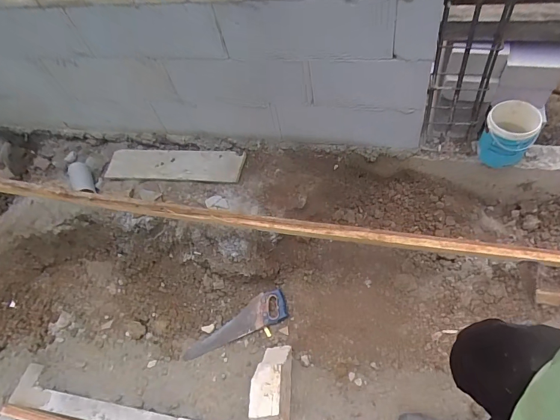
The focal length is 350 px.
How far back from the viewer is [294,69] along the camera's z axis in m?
1.291

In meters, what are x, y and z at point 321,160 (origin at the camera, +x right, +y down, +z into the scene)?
(0.183, -0.212, 1.529)

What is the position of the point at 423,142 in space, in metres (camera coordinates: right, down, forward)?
(0.599, -0.279, 1.440)

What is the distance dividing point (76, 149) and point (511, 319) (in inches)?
82.42

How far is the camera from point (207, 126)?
166.4 cm

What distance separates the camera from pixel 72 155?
1.818m

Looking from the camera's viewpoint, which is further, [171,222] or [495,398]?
[171,222]

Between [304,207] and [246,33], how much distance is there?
65.8cm

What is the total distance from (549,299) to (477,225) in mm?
805

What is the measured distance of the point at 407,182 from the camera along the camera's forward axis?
1.515m

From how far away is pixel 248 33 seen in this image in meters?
1.231

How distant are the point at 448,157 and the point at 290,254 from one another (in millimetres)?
761

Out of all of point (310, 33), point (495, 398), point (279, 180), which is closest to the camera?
point (495, 398)

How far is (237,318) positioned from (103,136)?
3.739 ft

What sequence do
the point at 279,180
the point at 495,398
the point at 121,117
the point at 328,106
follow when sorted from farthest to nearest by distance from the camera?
1. the point at 121,117
2. the point at 279,180
3. the point at 328,106
4. the point at 495,398

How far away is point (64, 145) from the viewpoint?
189.6 centimetres

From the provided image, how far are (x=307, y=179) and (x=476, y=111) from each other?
70.8 cm

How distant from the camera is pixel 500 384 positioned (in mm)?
530

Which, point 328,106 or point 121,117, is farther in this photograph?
point 121,117

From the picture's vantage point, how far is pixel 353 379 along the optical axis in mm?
1211

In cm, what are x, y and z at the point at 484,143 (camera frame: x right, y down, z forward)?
(80.6, -26.1, 134.6)

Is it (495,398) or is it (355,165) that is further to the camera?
(355,165)

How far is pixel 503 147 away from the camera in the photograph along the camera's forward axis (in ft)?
4.140
